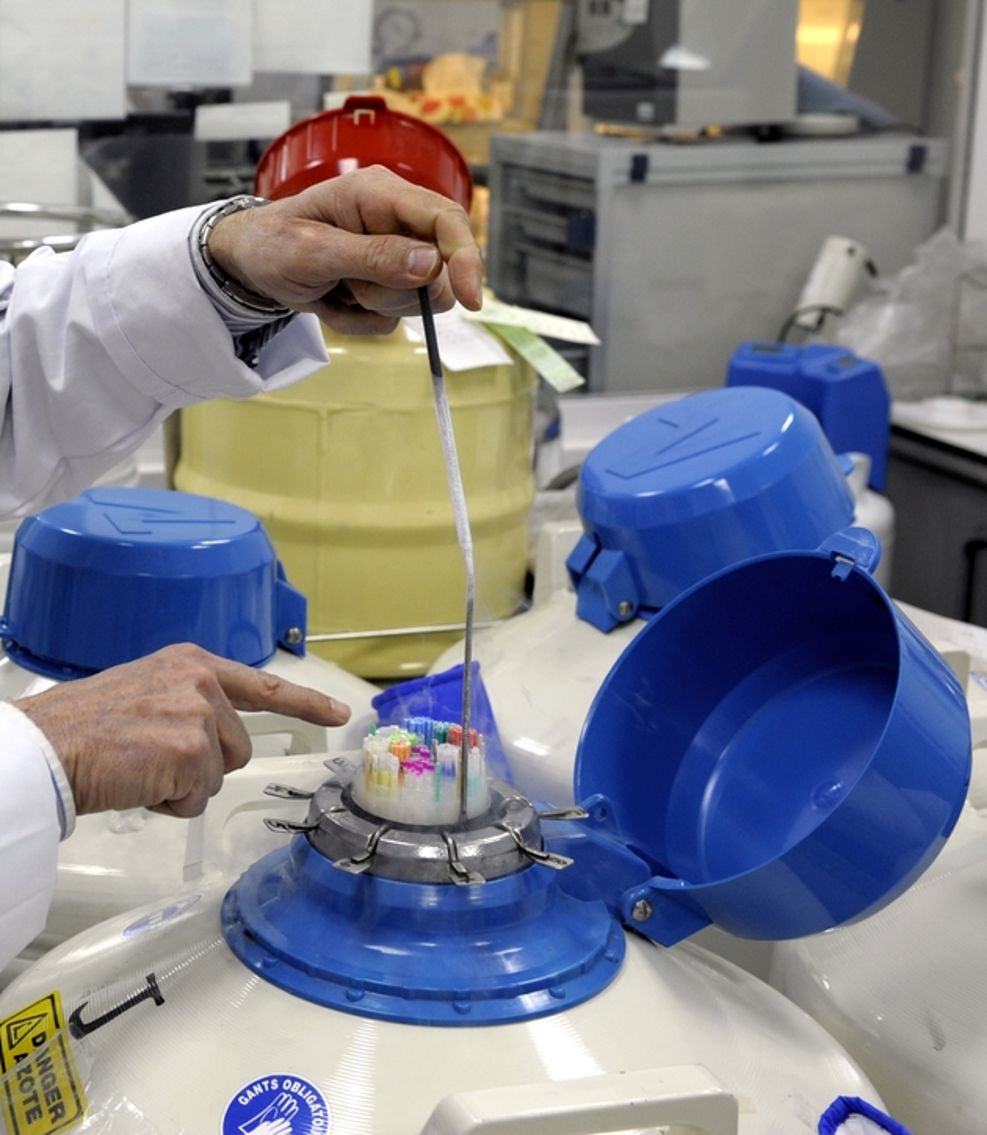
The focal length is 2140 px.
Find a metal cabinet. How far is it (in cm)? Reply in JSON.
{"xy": [693, 238], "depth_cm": 336.4}
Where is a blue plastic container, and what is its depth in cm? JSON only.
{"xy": [776, 749], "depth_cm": 161.0}
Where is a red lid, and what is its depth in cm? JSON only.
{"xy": [362, 149], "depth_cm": 220.5}
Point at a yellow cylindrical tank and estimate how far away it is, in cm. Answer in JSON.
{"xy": [379, 493], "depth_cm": 220.1}
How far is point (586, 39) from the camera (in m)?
3.27
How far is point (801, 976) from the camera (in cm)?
164.0
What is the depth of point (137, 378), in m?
1.79
